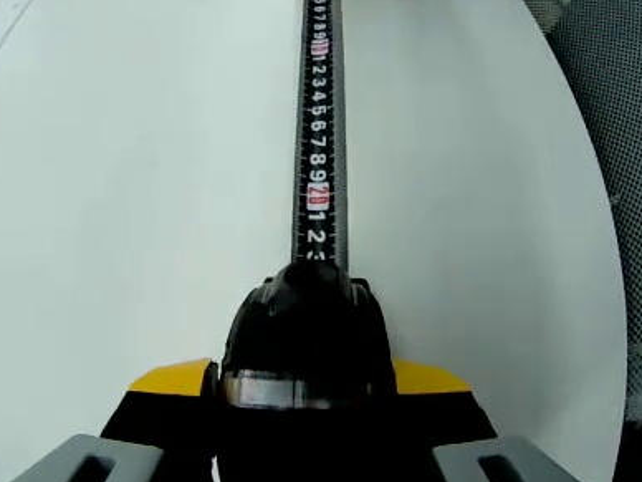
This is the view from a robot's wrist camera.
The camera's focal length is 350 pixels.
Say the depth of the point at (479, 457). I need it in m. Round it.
0.06 meters or so.
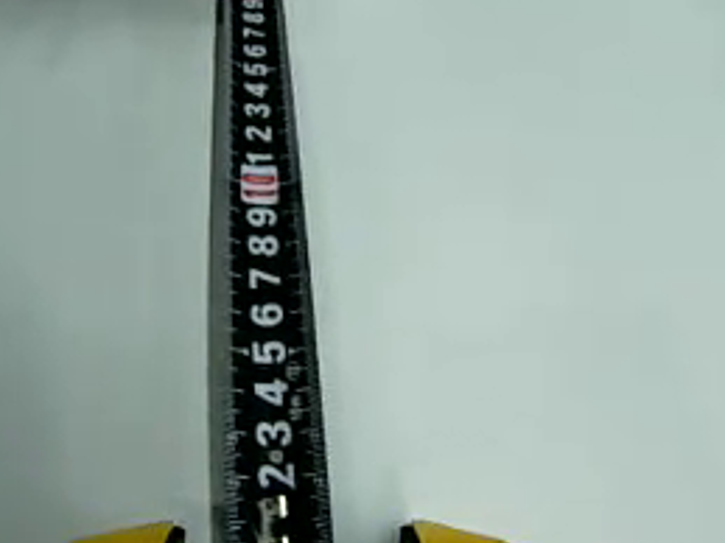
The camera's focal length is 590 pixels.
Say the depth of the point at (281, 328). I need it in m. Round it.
0.15 meters or so.
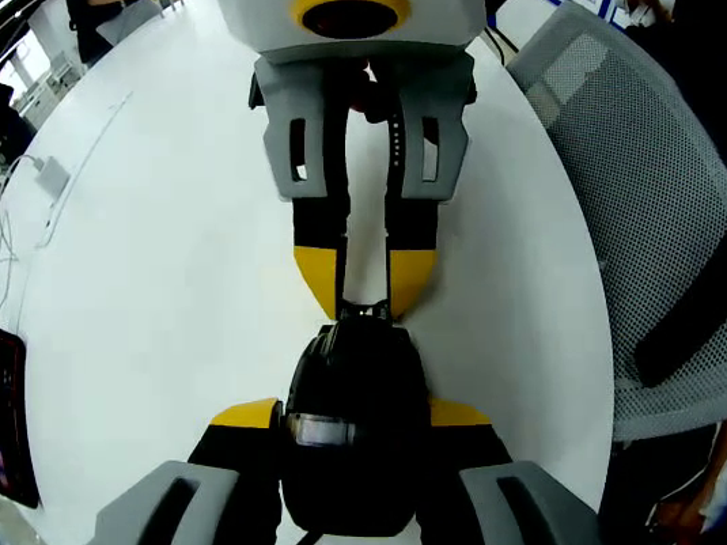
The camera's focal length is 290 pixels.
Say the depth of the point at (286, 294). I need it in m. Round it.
0.17 meters or so.
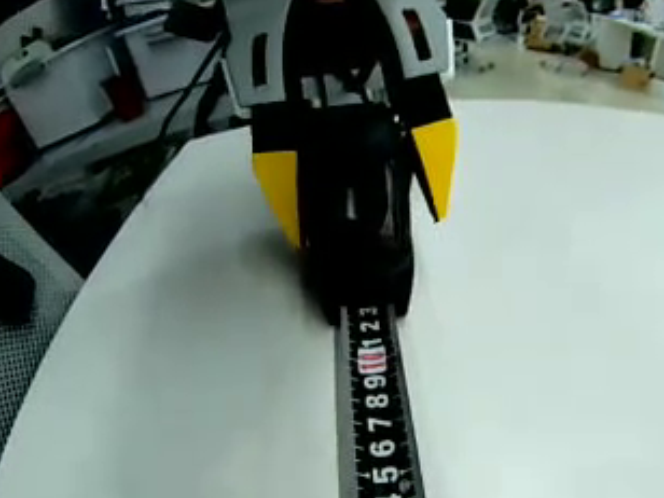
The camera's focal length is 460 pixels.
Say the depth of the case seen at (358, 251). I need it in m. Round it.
0.19 meters or so.
